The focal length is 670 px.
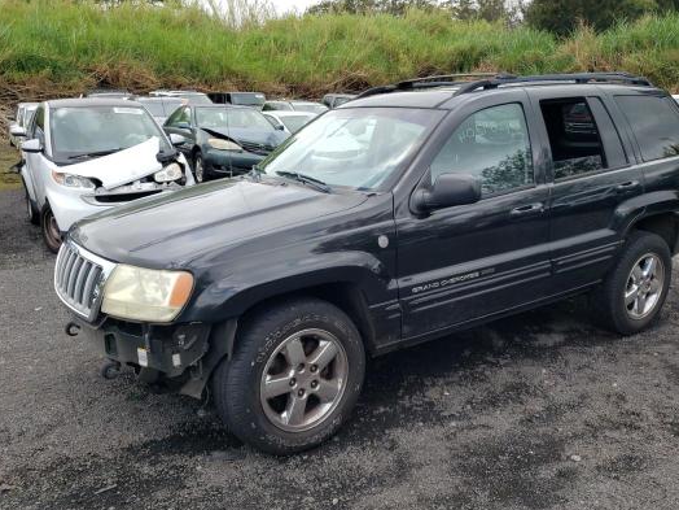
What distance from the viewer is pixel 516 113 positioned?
4.19 metres

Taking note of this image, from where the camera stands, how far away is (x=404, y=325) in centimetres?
370

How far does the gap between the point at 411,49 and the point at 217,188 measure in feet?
72.9

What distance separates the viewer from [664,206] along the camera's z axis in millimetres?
4843

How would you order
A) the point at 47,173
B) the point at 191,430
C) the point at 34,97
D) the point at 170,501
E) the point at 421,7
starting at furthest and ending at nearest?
the point at 421,7 > the point at 34,97 > the point at 47,173 > the point at 191,430 > the point at 170,501

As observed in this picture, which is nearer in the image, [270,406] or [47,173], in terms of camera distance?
[270,406]

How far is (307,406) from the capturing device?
3.50 meters

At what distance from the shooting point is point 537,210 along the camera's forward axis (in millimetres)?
4140

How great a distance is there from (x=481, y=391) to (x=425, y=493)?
117cm

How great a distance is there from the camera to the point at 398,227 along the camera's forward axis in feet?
11.8

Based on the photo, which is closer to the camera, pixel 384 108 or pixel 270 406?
pixel 270 406

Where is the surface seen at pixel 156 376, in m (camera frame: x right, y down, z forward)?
(-0.92, 0.61, 3.39)

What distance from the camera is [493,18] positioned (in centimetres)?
5638

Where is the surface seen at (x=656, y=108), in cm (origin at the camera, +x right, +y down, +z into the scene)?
(242, -112, 501)

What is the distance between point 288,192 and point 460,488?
6.11 ft

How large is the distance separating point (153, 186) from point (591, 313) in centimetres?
475

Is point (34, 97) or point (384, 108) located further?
point (34, 97)

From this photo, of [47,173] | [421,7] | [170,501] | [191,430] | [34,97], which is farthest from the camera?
[421,7]

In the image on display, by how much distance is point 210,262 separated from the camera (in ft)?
10.2

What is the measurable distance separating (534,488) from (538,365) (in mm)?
1491

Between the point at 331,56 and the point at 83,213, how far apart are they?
17946 mm

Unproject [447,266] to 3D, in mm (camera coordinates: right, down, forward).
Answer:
(623, 67, 3804)

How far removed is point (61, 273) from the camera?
3.83 meters
